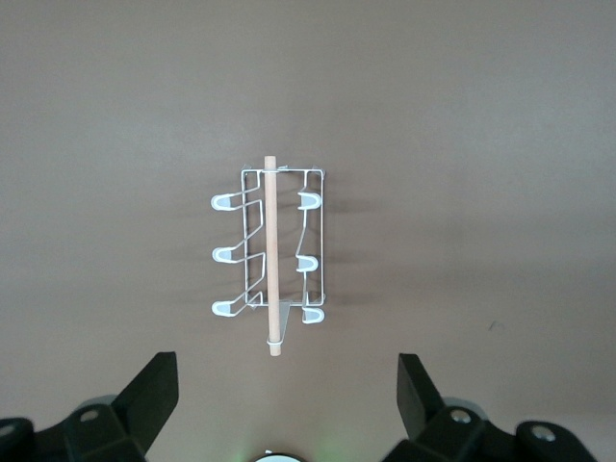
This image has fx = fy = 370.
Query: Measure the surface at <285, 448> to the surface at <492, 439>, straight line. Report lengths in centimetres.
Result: 68.5 centimetres
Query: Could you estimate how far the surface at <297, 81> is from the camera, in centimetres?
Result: 58.7 centimetres
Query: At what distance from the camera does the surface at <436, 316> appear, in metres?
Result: 0.642 metres
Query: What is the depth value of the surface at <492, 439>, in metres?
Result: 0.102 metres
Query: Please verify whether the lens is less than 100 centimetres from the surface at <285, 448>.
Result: yes
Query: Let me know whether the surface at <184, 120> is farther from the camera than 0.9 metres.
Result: no
